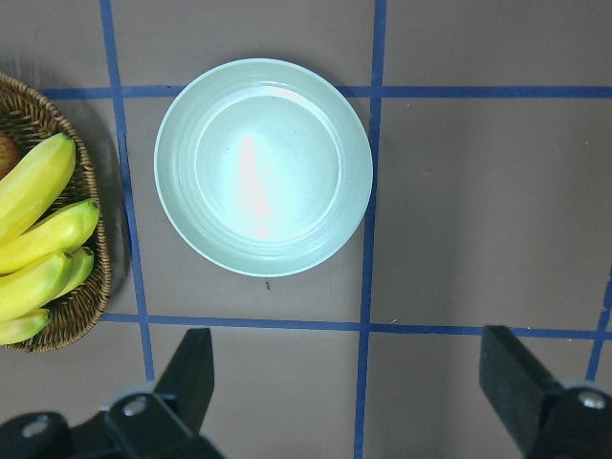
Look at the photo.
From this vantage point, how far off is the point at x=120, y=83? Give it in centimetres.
Maybe 41 cm.
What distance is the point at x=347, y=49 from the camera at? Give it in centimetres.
39 cm from the camera.
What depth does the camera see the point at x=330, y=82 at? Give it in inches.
About 16 in from the camera.
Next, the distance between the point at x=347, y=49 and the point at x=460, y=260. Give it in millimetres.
I get 225 mm.
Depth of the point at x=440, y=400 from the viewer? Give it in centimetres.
The camera is 49 cm from the point at x=440, y=400.
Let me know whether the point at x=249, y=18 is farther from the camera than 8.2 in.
Yes
